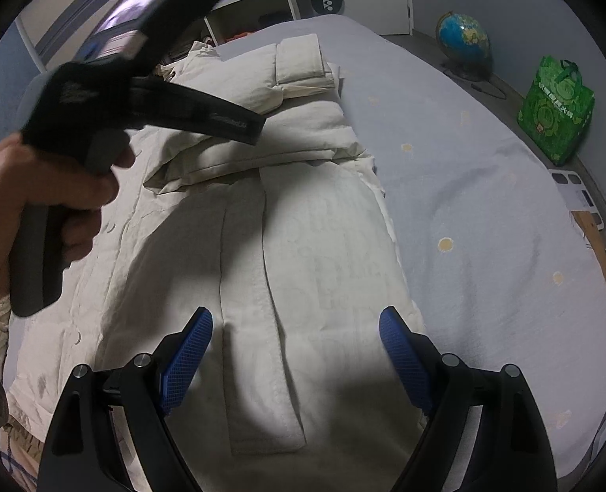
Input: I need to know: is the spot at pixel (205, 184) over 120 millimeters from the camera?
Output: Yes
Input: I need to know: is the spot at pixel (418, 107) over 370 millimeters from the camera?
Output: No
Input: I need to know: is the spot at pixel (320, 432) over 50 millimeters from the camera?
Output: Yes
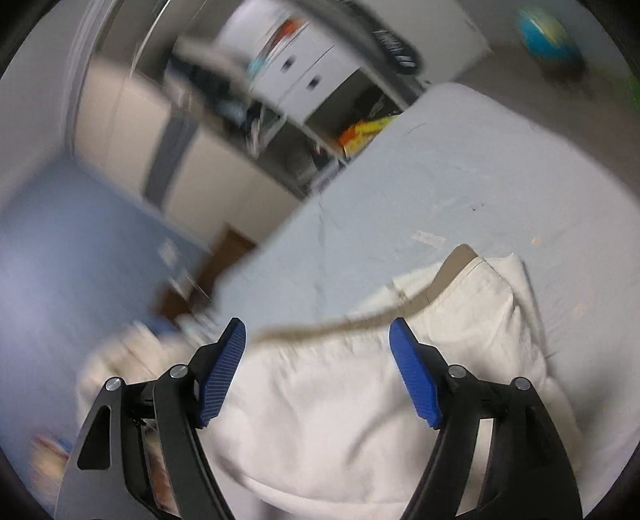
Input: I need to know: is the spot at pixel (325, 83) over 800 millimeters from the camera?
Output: Yes
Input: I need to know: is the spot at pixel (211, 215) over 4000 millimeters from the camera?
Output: No
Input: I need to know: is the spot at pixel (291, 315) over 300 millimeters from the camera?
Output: Yes
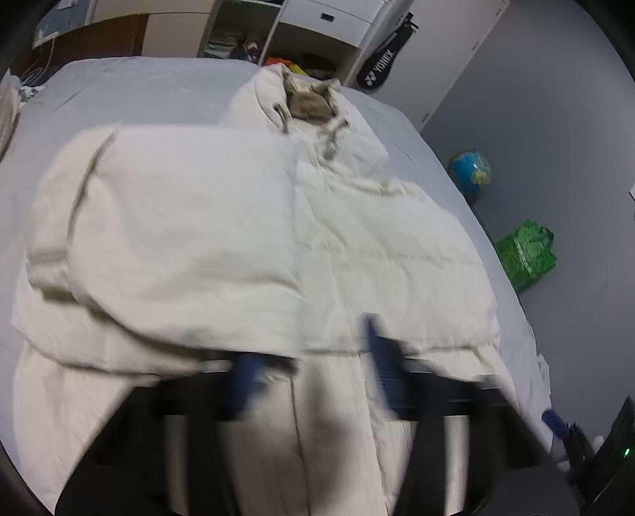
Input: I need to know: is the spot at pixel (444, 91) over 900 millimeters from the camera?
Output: Yes
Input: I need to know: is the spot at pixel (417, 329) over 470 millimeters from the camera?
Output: No
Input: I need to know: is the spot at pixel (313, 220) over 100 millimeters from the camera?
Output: Yes
